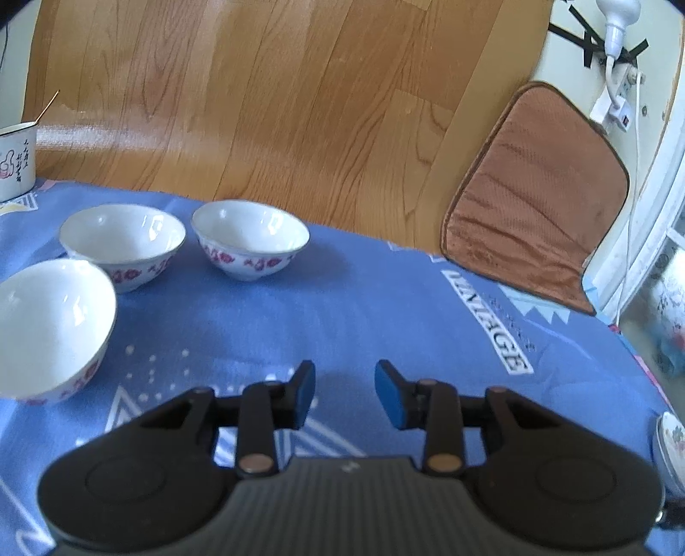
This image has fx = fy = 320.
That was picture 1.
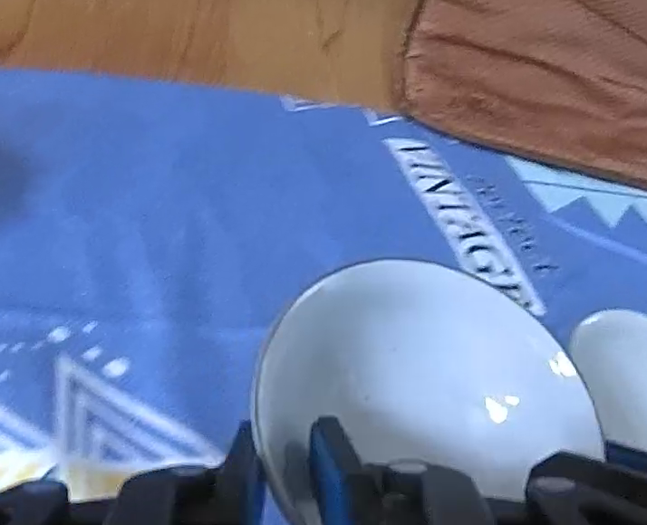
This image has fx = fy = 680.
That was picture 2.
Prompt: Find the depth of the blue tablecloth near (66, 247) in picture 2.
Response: about 273 mm

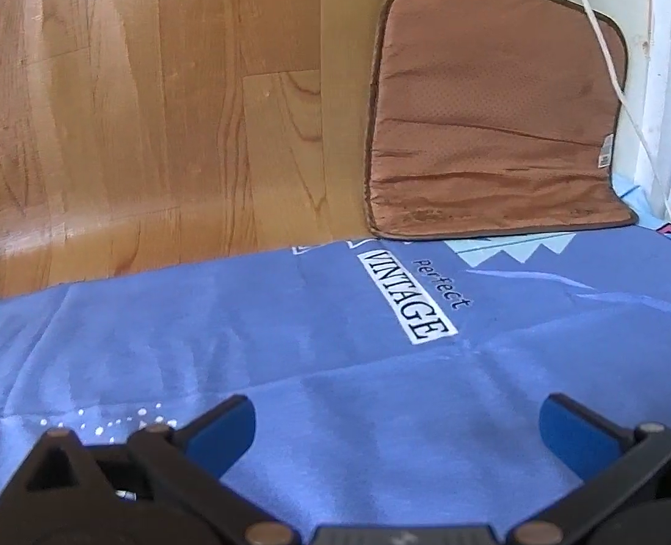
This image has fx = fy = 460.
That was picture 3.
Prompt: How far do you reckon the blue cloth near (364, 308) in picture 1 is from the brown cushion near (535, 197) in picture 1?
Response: about 374 mm

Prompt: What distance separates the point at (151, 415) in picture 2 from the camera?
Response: about 221 mm

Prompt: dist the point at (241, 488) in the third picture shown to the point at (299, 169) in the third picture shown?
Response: about 395 mm

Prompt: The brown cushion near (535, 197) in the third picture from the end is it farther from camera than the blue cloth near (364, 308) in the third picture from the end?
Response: yes

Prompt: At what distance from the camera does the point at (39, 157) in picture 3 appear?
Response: about 461 mm

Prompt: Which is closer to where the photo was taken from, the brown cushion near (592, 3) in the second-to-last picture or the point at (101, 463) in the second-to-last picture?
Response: the point at (101, 463) in the second-to-last picture

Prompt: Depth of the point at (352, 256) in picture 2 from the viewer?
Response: about 324 mm

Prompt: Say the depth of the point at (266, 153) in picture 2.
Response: about 382 mm

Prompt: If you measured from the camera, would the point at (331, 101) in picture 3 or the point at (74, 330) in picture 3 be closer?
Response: the point at (74, 330) in picture 3

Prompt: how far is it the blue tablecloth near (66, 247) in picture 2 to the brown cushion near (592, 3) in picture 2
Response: about 453 mm

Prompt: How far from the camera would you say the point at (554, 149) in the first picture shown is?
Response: about 379 mm

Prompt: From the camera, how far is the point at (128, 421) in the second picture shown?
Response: about 216 mm

